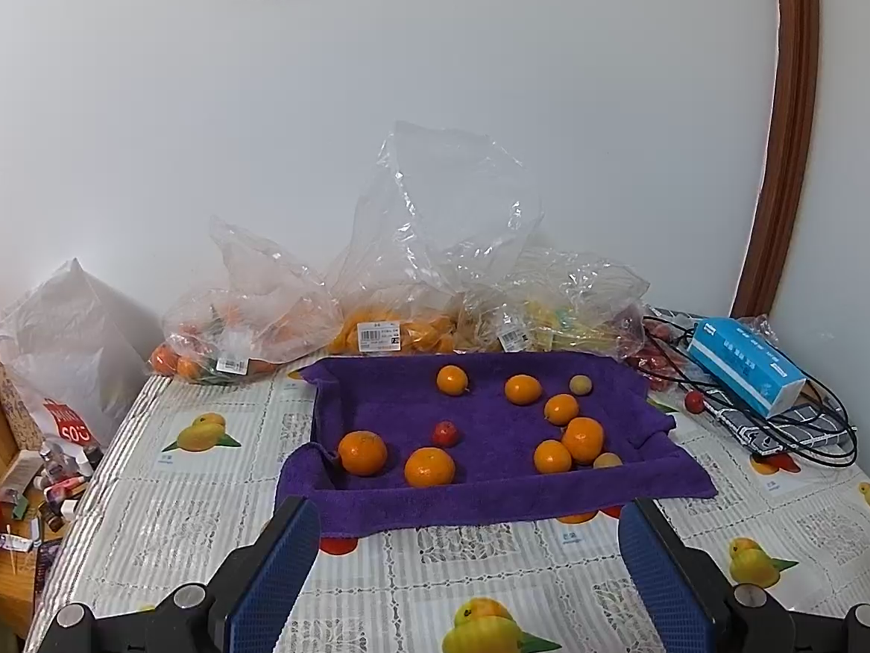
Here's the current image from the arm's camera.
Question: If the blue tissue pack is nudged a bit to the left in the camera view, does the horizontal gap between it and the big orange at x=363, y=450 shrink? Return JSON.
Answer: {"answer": "yes"}

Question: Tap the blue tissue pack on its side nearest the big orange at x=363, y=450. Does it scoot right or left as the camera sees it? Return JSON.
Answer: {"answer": "right"}

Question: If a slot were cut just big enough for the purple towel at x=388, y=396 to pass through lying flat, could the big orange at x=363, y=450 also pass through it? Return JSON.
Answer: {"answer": "yes"}

